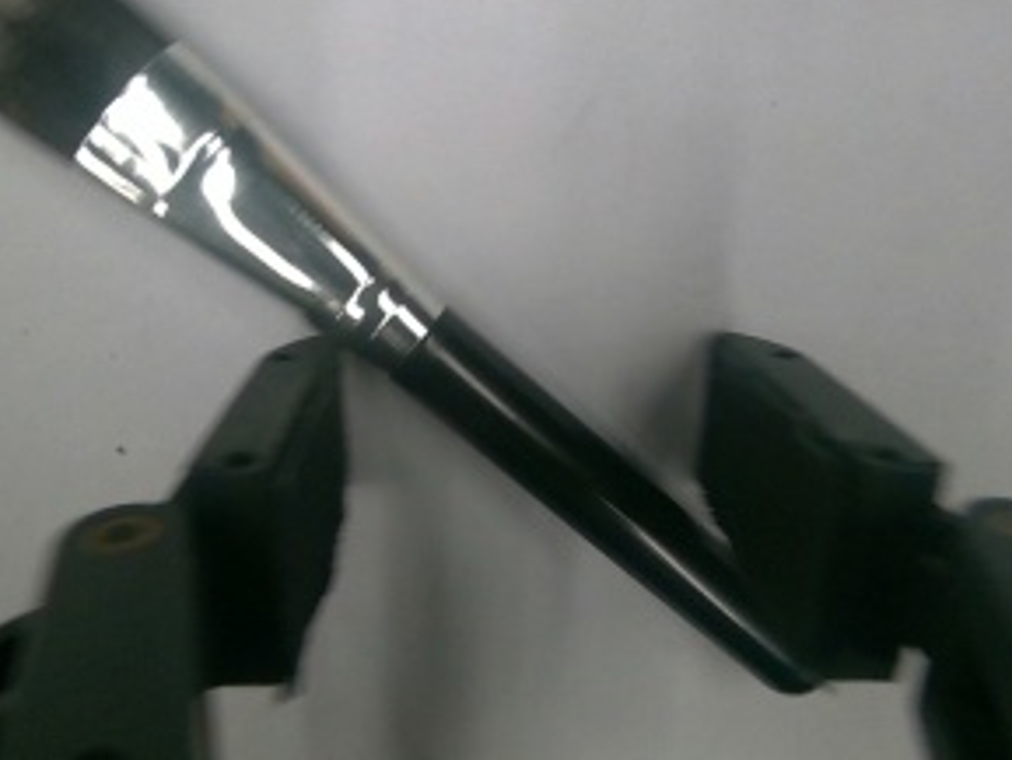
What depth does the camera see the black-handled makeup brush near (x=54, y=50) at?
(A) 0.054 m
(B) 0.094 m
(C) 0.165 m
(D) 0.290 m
B
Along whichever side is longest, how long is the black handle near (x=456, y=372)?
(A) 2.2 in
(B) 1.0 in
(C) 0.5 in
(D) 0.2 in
A
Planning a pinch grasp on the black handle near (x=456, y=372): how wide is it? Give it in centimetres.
1.1 cm
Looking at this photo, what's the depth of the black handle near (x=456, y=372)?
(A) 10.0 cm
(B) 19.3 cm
A
